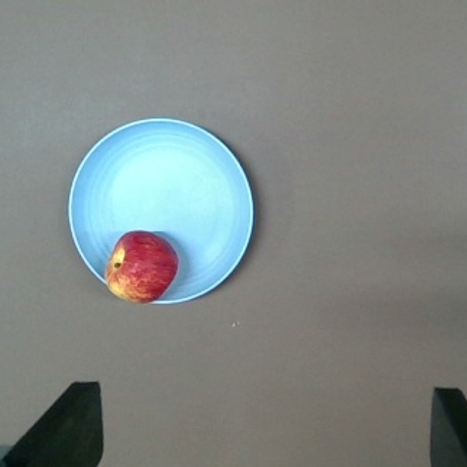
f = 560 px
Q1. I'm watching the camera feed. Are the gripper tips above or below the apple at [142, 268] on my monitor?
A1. Below

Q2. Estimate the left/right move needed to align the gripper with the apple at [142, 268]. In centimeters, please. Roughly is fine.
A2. Left: 15 cm

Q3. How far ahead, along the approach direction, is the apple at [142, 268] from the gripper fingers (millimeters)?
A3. 401 mm

